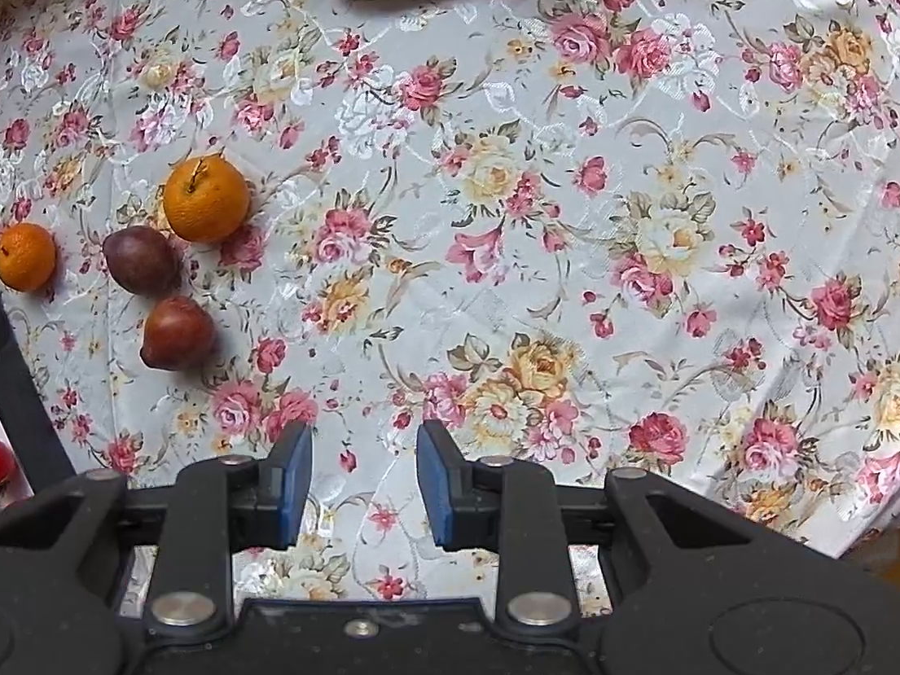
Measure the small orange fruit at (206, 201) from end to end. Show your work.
True span ≈ 4.1 cm
Edge pixels: (206, 156), (206, 243)
Span in the image = 243 - 156 = 87 px
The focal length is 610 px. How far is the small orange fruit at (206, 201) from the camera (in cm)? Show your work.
Distance = focal length × true span / span in the image = 610 × 4.1 / 87 = 28.7 cm
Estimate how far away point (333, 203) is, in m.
0.290
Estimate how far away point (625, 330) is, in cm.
24.7
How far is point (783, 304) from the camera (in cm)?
22.5
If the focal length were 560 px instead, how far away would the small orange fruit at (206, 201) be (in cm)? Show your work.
Distance = focal length × true span / span in the image = 560 × 4.1 / 87 = 26.4 cm
